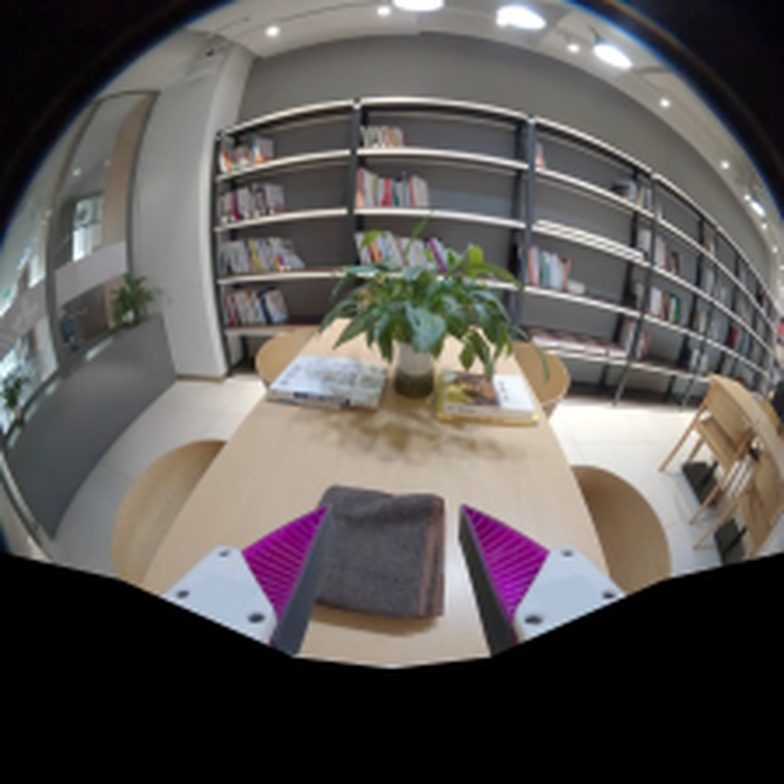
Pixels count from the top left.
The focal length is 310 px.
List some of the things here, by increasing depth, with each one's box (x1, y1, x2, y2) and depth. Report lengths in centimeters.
- dark gray folded towel: [315, 486, 444, 616]; 33.8 cm
- green potted plant: [318, 245, 528, 396]; 50.5 cm
- light wooden table: [144, 378, 606, 665]; 53.0 cm
- wooden chair: [514, 343, 570, 416]; 93.6 cm
- wooden chair: [256, 329, 318, 385]; 105.6 cm
- stacked book: [360, 126, 406, 147]; 142.5 cm
- stacked book: [217, 133, 273, 175]; 146.8 cm
- stacked book: [357, 168, 430, 210]; 162.9 cm
- stacked book: [217, 182, 284, 224]; 167.8 cm
- stacked book: [525, 245, 570, 290]; 176.6 cm
- stacked book: [354, 231, 448, 273]; 183.5 cm
- stacked book: [217, 238, 304, 276]; 189.0 cm
- stacked book: [528, 329, 626, 360]; 197.8 cm
- stacked book: [224, 287, 287, 326]; 209.4 cm

